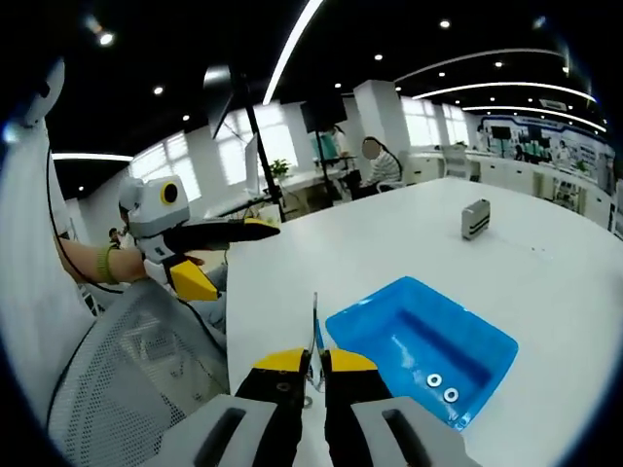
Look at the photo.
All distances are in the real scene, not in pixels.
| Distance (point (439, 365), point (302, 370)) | 17.2 centimetres. |
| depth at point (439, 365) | 16.0 centimetres. |
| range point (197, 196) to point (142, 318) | 424.0 centimetres. |
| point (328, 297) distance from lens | 31.8 centimetres. |
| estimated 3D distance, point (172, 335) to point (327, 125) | 191.7 centimetres. |
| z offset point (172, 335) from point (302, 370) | 11.8 centimetres. |
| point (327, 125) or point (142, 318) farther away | Point (327, 125). |
